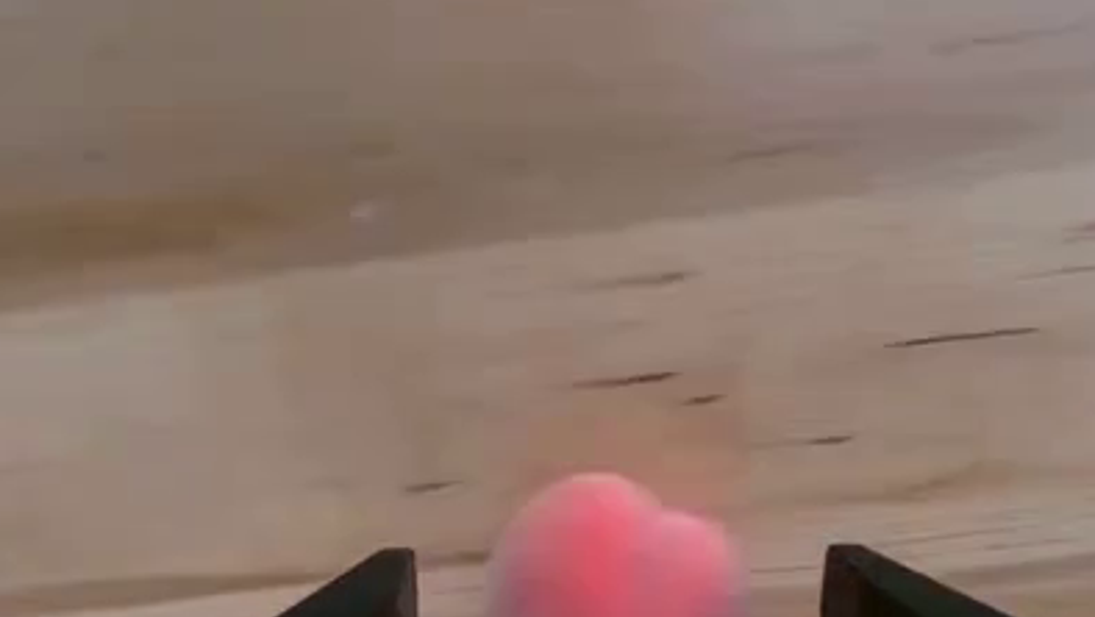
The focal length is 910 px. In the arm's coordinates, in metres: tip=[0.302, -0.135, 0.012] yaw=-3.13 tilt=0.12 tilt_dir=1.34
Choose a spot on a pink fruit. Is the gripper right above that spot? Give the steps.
Pink fruit: at (610, 598)
Where the gripper would land: (623, 501)
Gap right in the image ≈ -0.001 m
Gap up in the image ≈ -0.013 m
Image right, in the arm's axes = (cos(yaw), sin(yaw)) = (cos(-3.13), sin(-3.13)) = (-1.000, -0.012)
Image up, in the arm's axes = (-sin(yaw), cos(yaw)) = (0.012, -1.000)
Move = gap right × image right + gap up × image up = -0.001 × (-1.000, -0.012) + (-0.013) × (0.012, -1.000) = (0.001, 0.013) m
Target = tip + move = (0.302, -0.135) + (0.001, 0.013) = (0.303, -0.122) m
Length of the move = √(0.001² + 0.013²) = 0.013 m
Lined up (within 0.02 m)? 0.013 < 0.02, so yes
